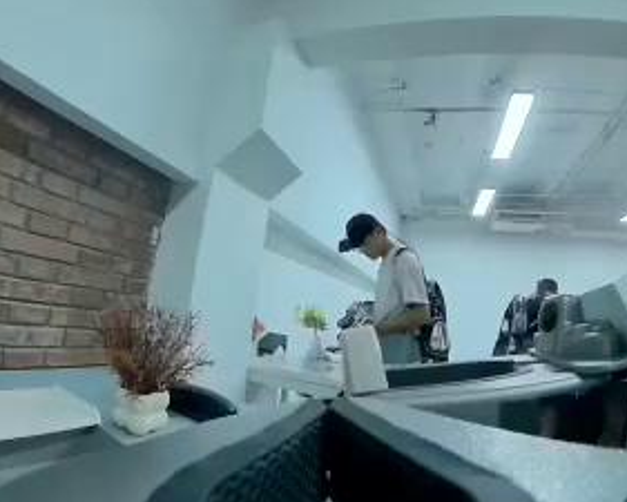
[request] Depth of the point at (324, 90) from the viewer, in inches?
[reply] Around 91.4 in
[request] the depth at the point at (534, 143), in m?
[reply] Around 3.454 m
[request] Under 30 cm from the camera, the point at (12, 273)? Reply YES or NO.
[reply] NO
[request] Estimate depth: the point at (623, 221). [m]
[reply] Around 4.440 m
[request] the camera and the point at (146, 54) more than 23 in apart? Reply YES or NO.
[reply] YES
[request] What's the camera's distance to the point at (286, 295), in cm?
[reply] Around 228.8 cm
